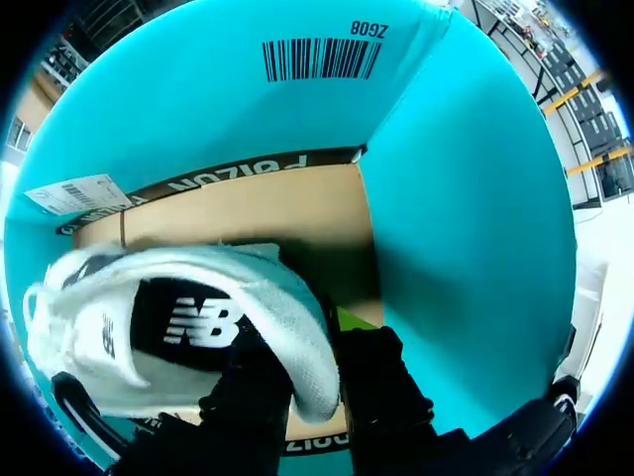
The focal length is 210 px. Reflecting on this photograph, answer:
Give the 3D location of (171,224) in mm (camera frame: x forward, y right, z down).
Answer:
(161, -137, -9)

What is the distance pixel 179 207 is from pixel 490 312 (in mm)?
223

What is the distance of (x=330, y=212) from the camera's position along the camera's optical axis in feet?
0.548

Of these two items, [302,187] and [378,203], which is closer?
[378,203]

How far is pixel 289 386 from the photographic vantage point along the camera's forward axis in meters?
0.062

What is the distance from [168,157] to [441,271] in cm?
16.0

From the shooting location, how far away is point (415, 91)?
0.067 m

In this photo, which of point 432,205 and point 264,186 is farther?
point 264,186

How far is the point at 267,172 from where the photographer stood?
0.165 metres

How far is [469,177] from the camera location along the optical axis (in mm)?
54

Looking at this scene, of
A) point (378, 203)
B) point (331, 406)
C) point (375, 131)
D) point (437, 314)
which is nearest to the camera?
point (331, 406)

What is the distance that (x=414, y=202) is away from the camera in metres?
0.094

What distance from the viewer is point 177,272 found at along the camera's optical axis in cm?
7.0

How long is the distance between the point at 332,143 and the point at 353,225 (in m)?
0.067

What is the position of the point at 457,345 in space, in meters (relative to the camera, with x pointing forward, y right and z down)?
(0.067, 0.060, 0.048)

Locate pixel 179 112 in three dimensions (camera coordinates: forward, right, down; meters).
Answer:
(0.067, -0.062, -0.054)

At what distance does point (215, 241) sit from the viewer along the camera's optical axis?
162mm

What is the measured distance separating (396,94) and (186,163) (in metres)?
0.130

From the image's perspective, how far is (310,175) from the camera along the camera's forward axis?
6.64 inches

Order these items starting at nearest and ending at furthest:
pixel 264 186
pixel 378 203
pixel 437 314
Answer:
pixel 437 314, pixel 378 203, pixel 264 186

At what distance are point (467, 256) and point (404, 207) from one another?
1.96 inches

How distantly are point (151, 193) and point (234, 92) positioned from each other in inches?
5.35

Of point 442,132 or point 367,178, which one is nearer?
point 442,132
